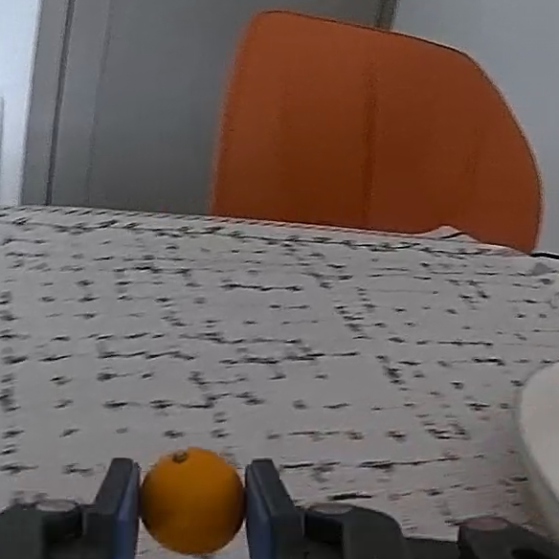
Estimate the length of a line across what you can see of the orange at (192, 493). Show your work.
True size ≈ 2.1 cm
Edge pixels: (192, 447), (192, 553)
Apparent size = 553 − 447 = 106 px
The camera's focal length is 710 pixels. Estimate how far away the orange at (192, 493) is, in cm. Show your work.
Distance from the camera = focal length × true size ÷ apparent size = 710 × 2.1 ÷ 106 = 14.1 cm
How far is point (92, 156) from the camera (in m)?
1.697
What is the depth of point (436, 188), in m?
0.863
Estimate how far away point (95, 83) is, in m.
1.615
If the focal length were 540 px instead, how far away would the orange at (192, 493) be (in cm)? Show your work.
Distance from the camera = focal length × true size ÷ apparent size = 540 × 2.1 ÷ 106 = 10.7 cm
